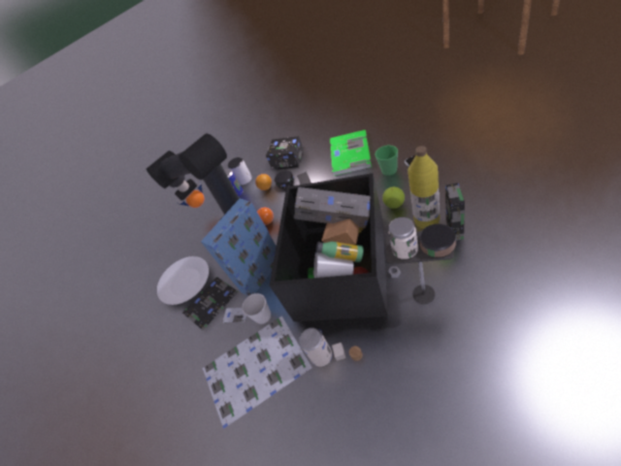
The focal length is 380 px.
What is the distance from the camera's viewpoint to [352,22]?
2.564 meters

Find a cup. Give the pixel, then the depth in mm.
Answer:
(387, 164), 1476 mm

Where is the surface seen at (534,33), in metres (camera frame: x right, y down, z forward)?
(1.105, -0.985, 1.880)

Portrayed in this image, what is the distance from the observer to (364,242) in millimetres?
1345

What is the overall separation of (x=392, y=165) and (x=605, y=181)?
2.268ft

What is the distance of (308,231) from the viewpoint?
1.454 meters

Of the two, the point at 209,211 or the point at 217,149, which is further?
the point at 209,211

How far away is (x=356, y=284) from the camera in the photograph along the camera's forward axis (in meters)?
1.024

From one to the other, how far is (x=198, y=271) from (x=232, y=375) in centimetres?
46.9

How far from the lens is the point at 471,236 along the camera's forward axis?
1241mm

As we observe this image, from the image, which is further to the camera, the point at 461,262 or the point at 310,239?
the point at 310,239

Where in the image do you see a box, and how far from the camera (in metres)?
(455, 210), 1.139 metres

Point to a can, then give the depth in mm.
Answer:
(438, 240), 927 mm

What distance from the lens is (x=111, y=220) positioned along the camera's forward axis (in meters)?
1.875

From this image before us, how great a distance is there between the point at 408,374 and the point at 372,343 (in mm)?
133

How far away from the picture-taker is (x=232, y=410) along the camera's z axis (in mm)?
1095

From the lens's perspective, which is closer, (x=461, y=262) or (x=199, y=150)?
(x=199, y=150)

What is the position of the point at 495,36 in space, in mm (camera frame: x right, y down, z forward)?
(953, -1013, 1962)

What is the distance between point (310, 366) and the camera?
1.113 metres

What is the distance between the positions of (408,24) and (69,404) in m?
2.537
